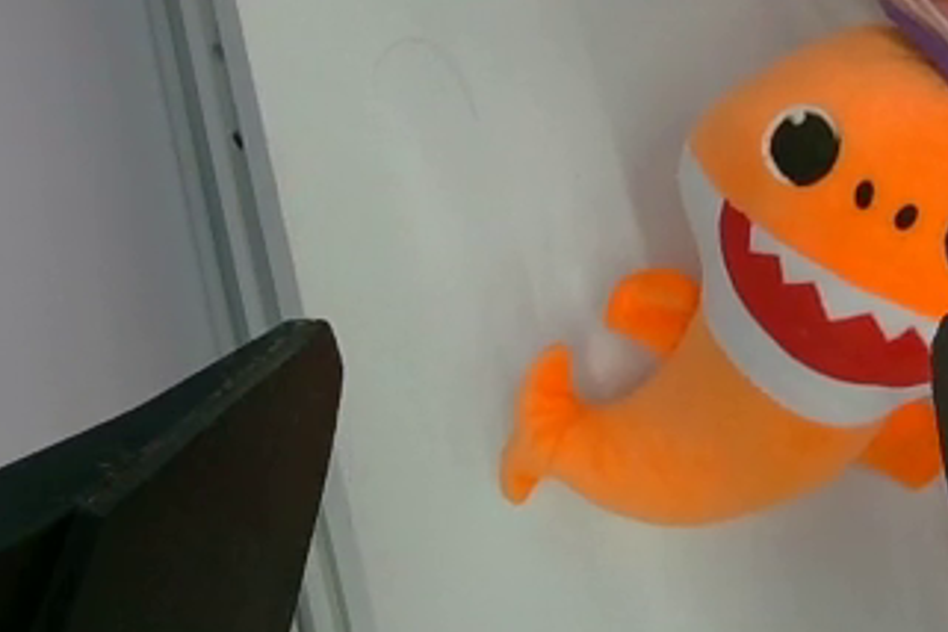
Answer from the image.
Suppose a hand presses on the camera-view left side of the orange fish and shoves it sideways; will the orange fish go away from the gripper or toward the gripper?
away from the gripper

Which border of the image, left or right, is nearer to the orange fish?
right

